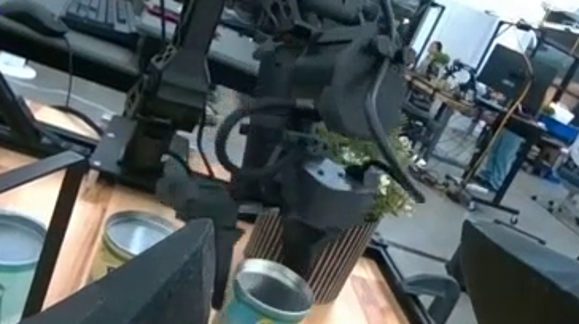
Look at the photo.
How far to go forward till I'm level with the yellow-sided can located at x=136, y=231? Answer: That'd be 9.8 inches.
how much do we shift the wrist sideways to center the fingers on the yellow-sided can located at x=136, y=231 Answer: I'd say 5.3 inches left.
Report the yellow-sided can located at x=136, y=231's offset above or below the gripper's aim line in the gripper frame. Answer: Move the gripper 5.5 inches down.
